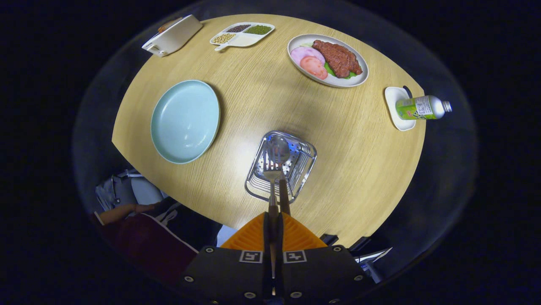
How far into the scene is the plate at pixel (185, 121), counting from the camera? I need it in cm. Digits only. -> 25.2
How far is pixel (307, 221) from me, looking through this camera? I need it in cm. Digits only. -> 29.4
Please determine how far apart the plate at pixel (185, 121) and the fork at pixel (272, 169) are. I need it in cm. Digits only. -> 23.2
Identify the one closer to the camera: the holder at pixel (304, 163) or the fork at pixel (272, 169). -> fork
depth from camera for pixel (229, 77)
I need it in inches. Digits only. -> 9.6
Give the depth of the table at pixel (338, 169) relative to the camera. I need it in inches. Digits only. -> 10.7
